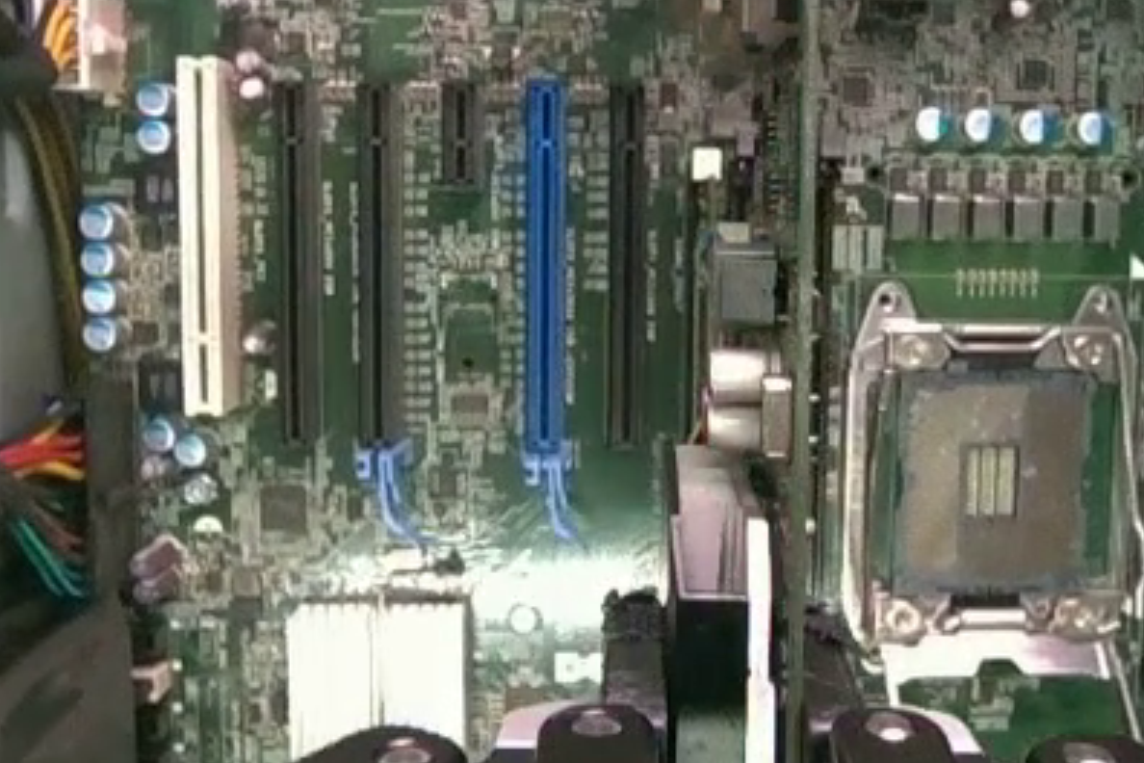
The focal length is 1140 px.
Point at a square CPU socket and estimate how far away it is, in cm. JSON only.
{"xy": [989, 475], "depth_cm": 29.7}
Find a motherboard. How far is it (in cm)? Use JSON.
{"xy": [455, 244], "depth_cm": 28.6}
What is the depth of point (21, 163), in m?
0.268
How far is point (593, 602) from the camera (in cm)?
29.4
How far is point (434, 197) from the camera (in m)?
0.285
